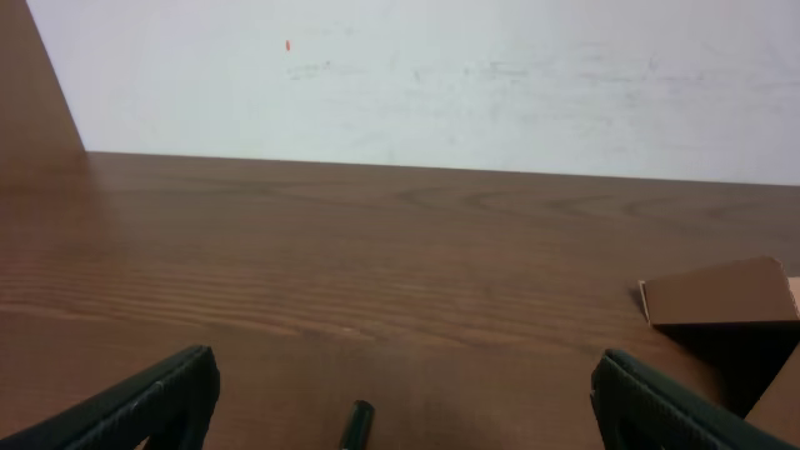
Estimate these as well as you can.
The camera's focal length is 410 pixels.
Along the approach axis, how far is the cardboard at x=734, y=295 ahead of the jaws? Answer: 14.3 cm
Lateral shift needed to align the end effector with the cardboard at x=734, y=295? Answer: 21.3 cm to the right
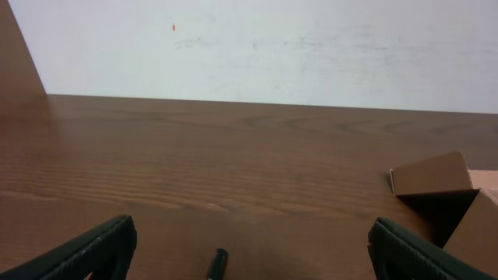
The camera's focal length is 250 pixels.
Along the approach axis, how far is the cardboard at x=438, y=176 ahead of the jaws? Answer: 16.4 cm
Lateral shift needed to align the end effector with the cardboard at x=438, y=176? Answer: 20.9 cm to the right
